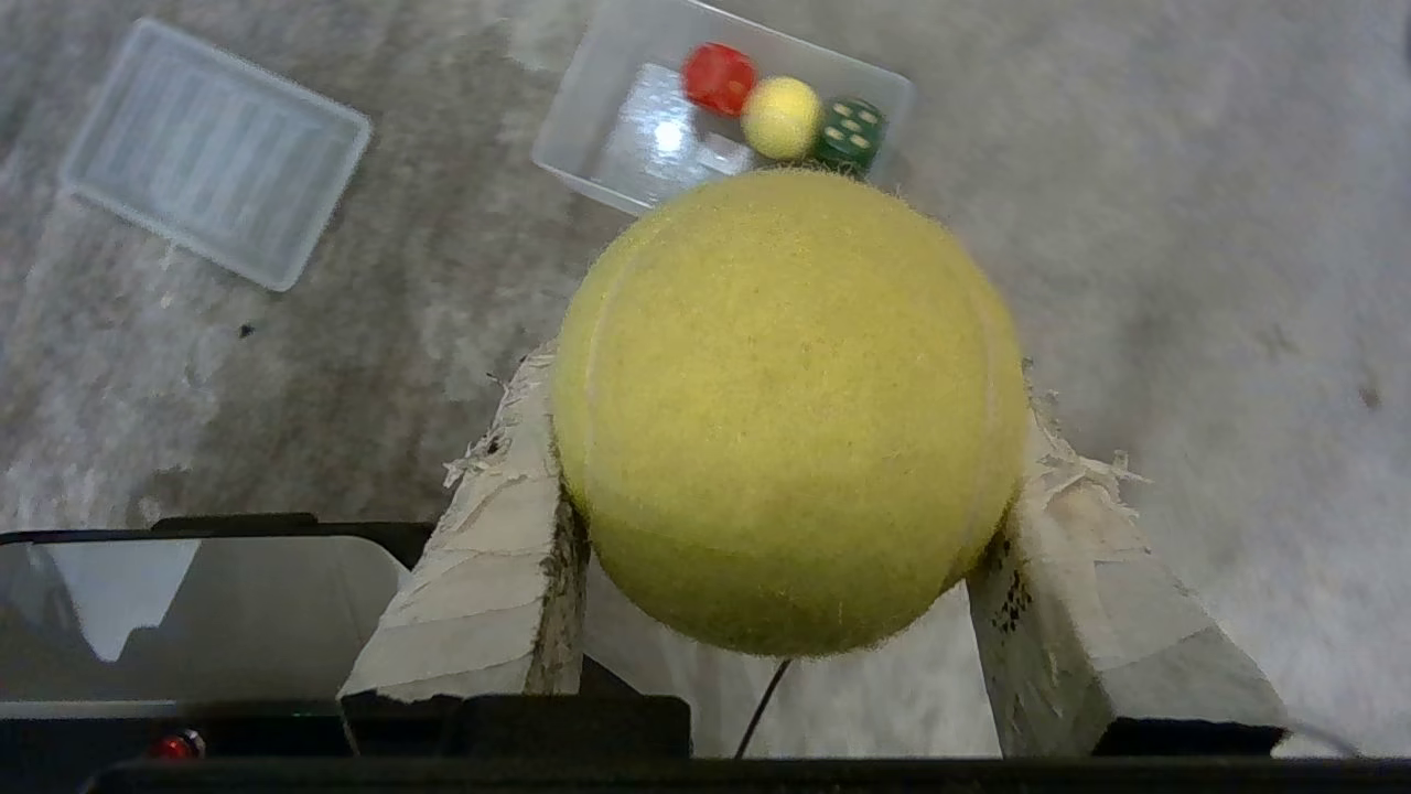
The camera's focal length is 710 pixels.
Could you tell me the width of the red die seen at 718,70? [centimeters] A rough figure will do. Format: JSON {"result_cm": 6}
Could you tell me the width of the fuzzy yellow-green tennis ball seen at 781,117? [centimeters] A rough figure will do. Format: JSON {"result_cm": 6}
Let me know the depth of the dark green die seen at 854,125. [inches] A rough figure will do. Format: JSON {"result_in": 23}
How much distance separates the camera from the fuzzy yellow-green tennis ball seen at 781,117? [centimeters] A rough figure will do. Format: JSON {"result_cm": 59}
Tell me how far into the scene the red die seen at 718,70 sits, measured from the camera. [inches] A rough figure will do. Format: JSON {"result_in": 23}
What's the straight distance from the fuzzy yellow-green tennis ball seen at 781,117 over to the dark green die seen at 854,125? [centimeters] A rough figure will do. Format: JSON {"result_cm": 6}
